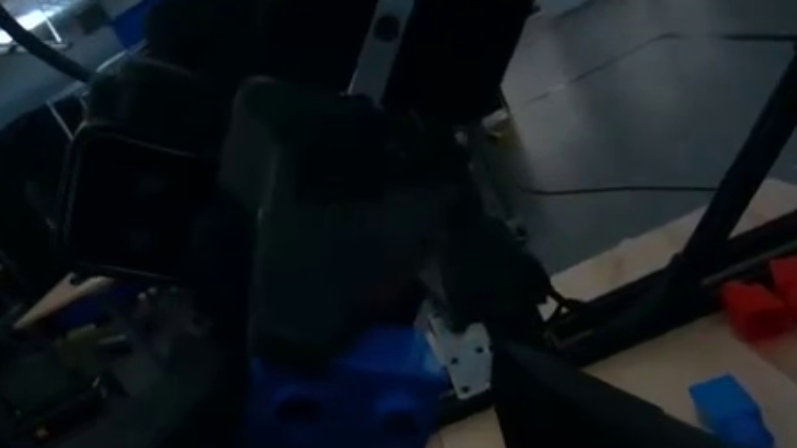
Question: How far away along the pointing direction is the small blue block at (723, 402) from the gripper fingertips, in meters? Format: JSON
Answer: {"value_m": 0.261}

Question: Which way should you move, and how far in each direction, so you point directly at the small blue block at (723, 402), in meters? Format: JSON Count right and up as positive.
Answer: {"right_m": 0.278, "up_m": -0.178}

